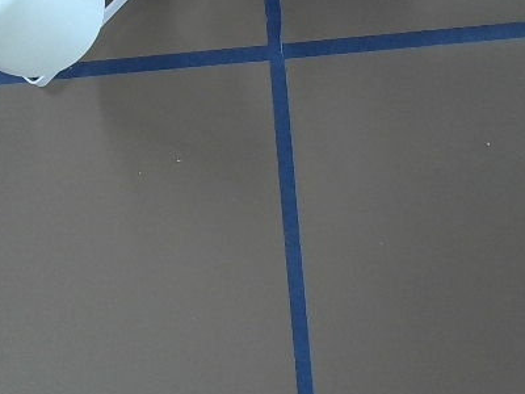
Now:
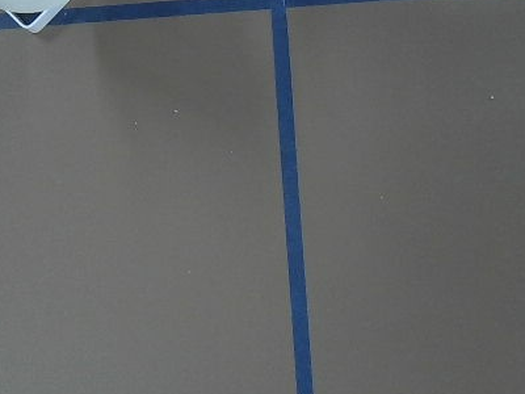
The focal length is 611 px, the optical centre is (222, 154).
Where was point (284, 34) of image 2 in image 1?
[282, 85]
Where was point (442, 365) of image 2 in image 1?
out of view
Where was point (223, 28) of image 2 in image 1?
[224, 79]
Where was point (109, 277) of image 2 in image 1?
[115, 324]
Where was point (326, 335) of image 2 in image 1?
[329, 380]
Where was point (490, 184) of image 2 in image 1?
[488, 229]
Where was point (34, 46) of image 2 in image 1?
[41, 99]
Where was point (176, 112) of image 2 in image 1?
[179, 161]
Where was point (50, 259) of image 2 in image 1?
[58, 307]
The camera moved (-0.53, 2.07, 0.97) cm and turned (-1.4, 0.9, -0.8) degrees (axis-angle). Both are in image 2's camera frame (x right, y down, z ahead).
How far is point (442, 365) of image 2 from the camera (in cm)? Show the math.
Match in image 1: out of view, so can't triangulate
Estimated depth ≈ 37.6 cm
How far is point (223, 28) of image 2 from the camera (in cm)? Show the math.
Match in image 1: (224, 79)
Lens distortion: small
With the camera's turn undone = (224, 79) rotated by (1.4, -0.9, 0.8) degrees = (216, 64)
Shift in y = 64 - 28 = 36 px
Pixels from centre = 64 - 154 = -90 px
Depth = (focal length × move down - pixels from centre × move ahead) / shift = (611 × 2.07 - (-90) × 0.97) / 36 = (1264.77 - (-87.3)) / 36 = 1352.07 / 36 = 37.6 cm
